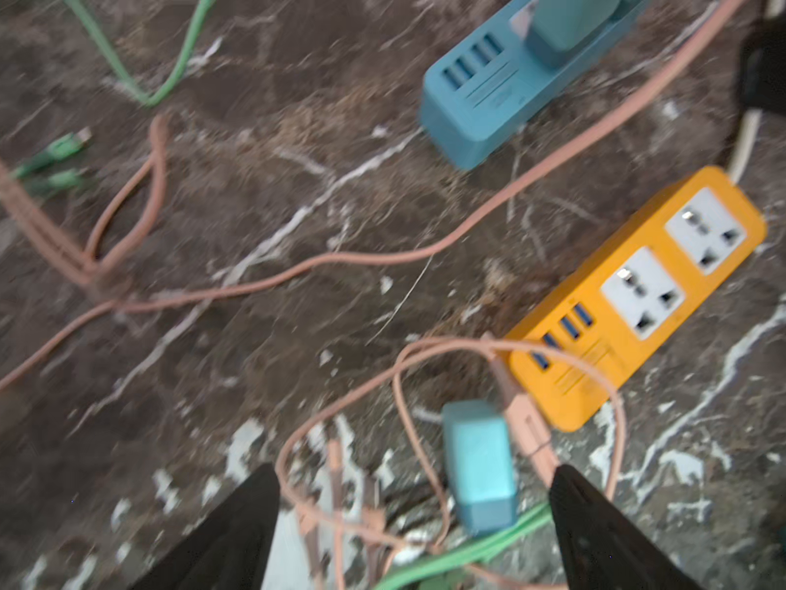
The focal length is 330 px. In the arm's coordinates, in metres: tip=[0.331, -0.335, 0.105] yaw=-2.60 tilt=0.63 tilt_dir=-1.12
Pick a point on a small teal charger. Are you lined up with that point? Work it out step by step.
Small teal charger: at (480, 465)
Going straight down, the gripper lands at: (404, 416)
Error right in the picture ≈ 0.033 m
Error up in the picture ≈ -0.014 m
Picture right, in the arm's axes = (cos(yaw), sin(yaw)) = (cos(-2.60), sin(-2.60)) = (-0.857, -0.516)
Picture up, in the arm's axes = (-sin(yaw), cos(yaw)) = (0.516, -0.857)
Move = error right * picture right + error up * picture up = 0.033 * (-0.857, -0.516) + (-0.014) * (0.516, -0.857) = (-0.036, -0.005) m
New position = tip + move = (0.331, -0.335) + (-0.036, -0.005) = (0.295, -0.340) m
Length of the move = sqrt((-0.036)^2 + (-0.005)^2) = 0.036 m
Lined up (within 0.02 m)? 0.036 >= 0.02, so no
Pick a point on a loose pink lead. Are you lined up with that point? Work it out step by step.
Loose pink lead: at (396, 389)
Going straight down, the gripper lands at: (404, 416)
Error right in the picture ≈ -0.005 m
Error up in the picture ≈ 0.013 m
Picture right, in the arm's axes = (cos(yaw), sin(yaw)) = (cos(-2.60), sin(-2.60)) = (-0.857, -0.516)
Picture up, in the arm's axes = (-sin(yaw), cos(yaw)) = (0.516, -0.857)
Move = error right * picture right + error up * picture up = -0.005 * (-0.857, -0.516) + 0.013 * (0.516, -0.857) = (0.011, -0.009) m
New position = tip + move = (0.331, -0.335) + (0.011, -0.009) = (0.342, -0.344) m
Length of the move = sqrt(0.011^2 + (-0.009)^2) = 0.014 m
Lined up (within 0.02 m)? 0.014 < 0.02, so yes
